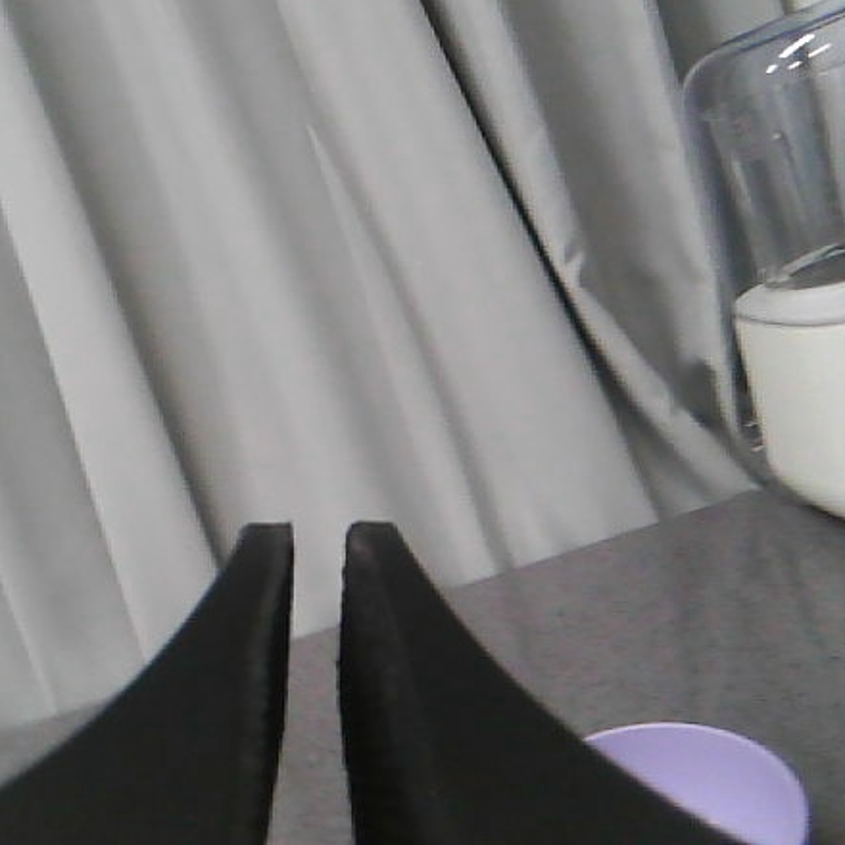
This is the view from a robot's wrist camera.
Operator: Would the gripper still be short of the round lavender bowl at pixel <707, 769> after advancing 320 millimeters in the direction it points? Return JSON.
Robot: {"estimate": false}
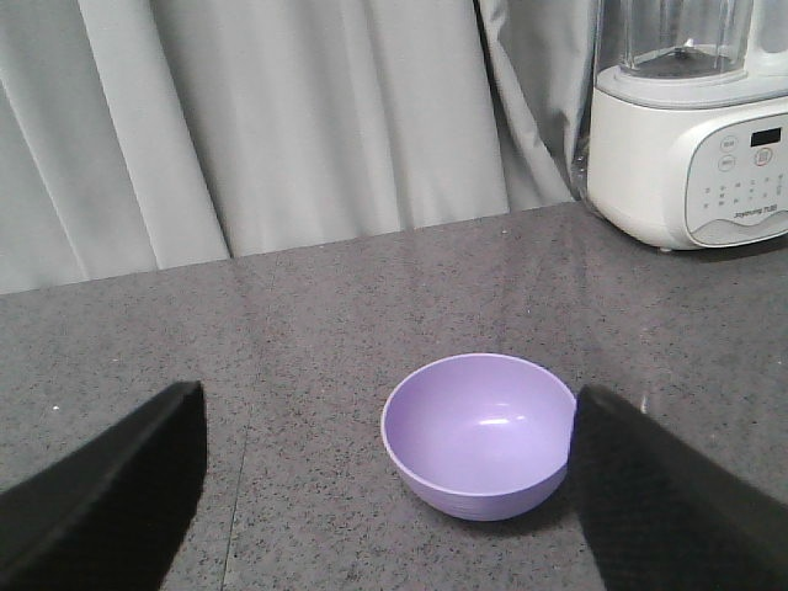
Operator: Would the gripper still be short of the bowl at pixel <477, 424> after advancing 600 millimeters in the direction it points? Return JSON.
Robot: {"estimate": false}
